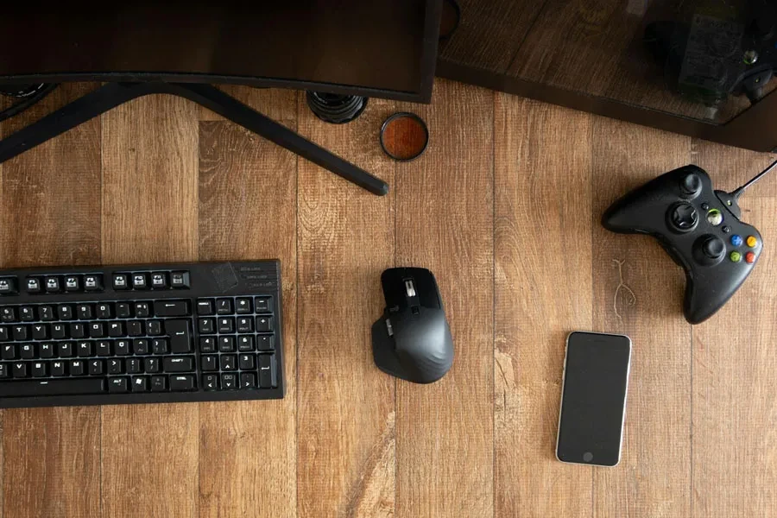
The width across the black game controller at pixel (693,234) works out to 5.5 inches.
The width across the keyboard number pad at pixel (236,343) works out to 3.0 inches.
The width across the black wireless mouse at pixel (412,327) works out to 3.0 inches.
